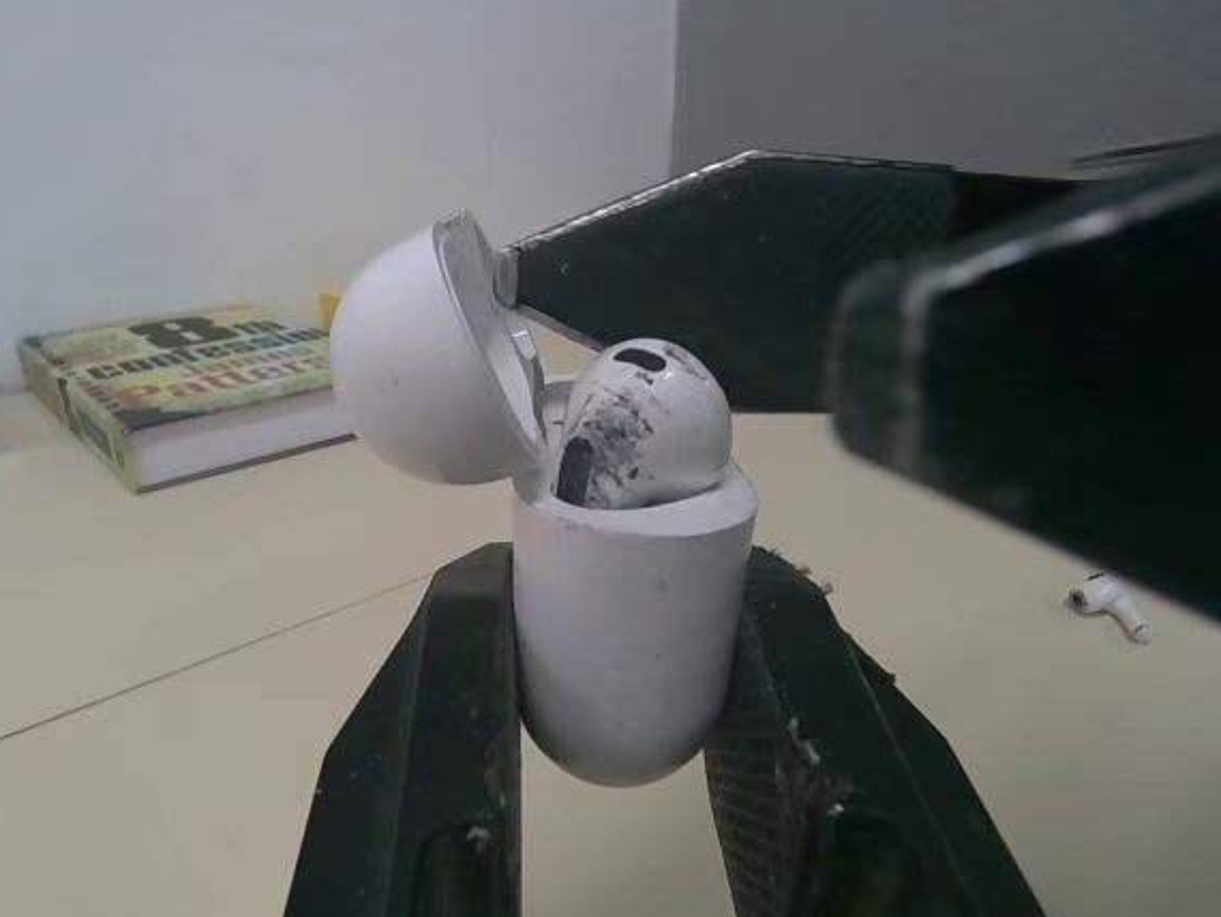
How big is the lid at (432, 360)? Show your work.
Physical size ≈ 2.0 cm
Opposite edges: (380, 256), (491, 478)
Size in pixels = √((491 − 380)² + (478 − 256)²) = 248 px
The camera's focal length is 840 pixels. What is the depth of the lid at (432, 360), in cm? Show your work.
Depth = focal length × physical size ÷ size in pixels = 840 × 2.0 ÷ 248 = 6.8 cm
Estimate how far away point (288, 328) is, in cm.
55.8
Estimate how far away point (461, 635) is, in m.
0.07
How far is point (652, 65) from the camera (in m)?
0.81
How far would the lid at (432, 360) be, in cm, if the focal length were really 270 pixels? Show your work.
Depth = focal length × physical size ÷ size in pixels = 270 × 2.0 ÷ 248 = 2.2 cm
